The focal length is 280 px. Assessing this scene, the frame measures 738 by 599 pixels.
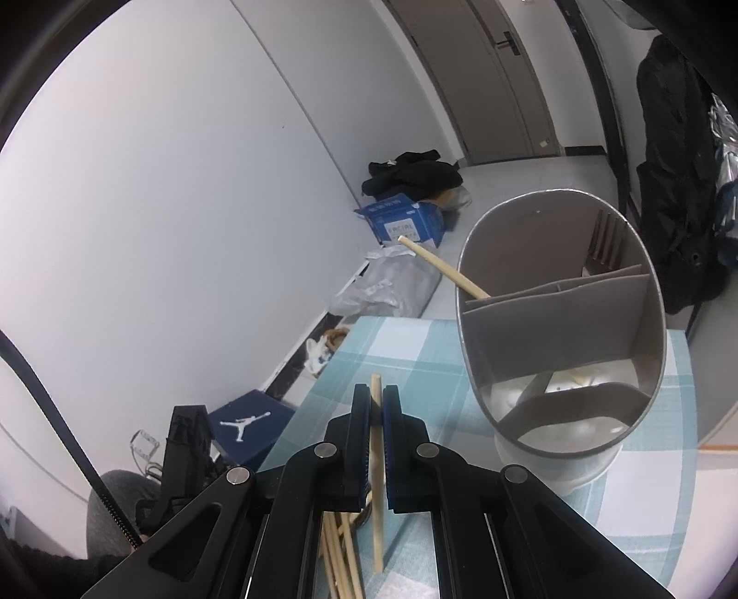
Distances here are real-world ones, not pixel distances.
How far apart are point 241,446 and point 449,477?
2.448 feet

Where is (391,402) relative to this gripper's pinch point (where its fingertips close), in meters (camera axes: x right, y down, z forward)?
(0.004, -0.005, -0.026)

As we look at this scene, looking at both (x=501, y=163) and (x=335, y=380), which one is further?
(x=501, y=163)

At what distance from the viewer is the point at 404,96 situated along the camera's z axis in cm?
156.9

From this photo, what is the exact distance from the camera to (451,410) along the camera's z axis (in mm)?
256

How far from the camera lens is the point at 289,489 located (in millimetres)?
59

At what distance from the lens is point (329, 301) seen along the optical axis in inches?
47.57

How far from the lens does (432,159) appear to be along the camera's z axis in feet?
4.397

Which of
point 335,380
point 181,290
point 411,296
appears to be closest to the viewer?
point 335,380

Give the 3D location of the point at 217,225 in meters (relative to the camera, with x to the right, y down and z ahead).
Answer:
(-0.541, -0.319, 0.815)

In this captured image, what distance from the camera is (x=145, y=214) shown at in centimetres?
61.7

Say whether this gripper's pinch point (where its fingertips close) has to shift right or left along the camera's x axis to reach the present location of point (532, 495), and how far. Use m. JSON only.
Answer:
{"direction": "right", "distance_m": 0.038}

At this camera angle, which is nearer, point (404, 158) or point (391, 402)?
point (391, 402)

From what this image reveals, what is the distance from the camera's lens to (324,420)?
1.039 feet

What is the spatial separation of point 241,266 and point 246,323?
20.3cm

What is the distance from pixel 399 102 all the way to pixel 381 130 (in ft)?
1.343

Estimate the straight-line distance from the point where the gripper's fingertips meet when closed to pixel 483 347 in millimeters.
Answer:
59

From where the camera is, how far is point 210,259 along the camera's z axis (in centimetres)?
81.2

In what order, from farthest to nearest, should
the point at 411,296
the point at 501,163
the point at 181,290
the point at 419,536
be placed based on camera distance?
the point at 501,163
the point at 411,296
the point at 181,290
the point at 419,536

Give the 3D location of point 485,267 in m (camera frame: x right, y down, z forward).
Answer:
(0.058, -0.027, 0.142)

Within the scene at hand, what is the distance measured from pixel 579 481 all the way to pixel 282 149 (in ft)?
4.158

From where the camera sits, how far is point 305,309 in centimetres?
111.8

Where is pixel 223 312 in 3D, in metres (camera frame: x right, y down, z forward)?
(-0.518, -0.024, 0.865)

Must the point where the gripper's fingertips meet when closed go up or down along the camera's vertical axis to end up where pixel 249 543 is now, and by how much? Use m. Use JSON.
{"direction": "down", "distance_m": 0.019}

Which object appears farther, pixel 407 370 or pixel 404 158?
pixel 404 158

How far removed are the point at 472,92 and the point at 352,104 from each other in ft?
3.843

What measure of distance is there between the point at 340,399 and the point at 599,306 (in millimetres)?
287
